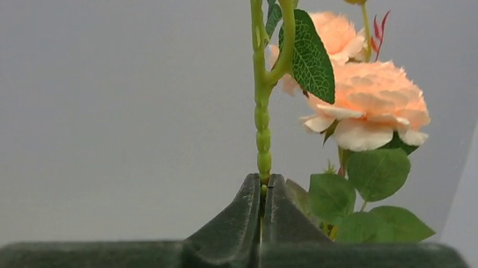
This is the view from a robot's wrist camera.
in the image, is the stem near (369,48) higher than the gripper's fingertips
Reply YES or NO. YES
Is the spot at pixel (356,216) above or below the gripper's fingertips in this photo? below
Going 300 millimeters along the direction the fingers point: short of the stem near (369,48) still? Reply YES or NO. NO
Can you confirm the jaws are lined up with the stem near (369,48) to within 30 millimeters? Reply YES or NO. NO
